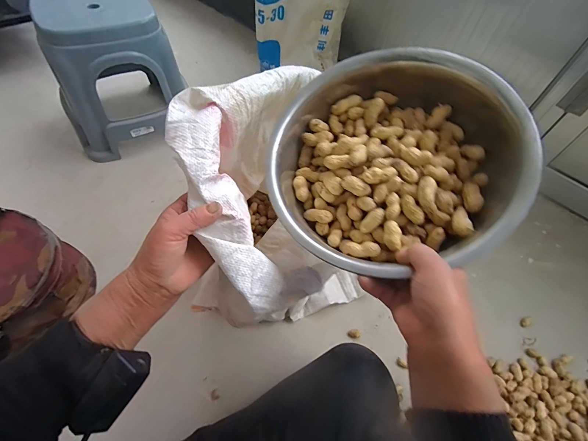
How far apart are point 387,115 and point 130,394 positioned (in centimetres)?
41.3

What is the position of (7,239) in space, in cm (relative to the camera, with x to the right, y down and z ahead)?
(-48.9, 3.3, 49.5)

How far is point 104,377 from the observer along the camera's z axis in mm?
240

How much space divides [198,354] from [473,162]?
0.545 metres

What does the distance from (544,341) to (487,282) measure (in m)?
0.157

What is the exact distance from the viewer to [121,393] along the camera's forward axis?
0.781 feet

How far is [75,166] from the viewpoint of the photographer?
31.29 inches

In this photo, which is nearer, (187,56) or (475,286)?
(475,286)

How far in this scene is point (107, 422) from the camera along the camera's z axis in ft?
0.813

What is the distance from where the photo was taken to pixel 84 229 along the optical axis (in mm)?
700

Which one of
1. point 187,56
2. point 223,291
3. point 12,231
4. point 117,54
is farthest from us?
point 187,56

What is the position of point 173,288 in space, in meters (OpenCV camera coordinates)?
(-0.117, 0.066, 0.283)

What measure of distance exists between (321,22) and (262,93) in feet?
2.340

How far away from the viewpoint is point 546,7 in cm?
74.2

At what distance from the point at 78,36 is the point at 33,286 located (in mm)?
547

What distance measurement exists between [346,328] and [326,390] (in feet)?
0.680

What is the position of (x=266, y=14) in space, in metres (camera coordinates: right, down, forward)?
(-0.078, -0.597, 0.840)

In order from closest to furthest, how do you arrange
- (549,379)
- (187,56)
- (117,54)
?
(549,379), (117,54), (187,56)

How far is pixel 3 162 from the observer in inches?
29.68

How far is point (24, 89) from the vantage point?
97.3 centimetres

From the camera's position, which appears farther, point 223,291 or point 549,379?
point 549,379

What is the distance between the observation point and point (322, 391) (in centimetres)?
42.8

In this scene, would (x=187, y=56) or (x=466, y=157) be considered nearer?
(x=466, y=157)
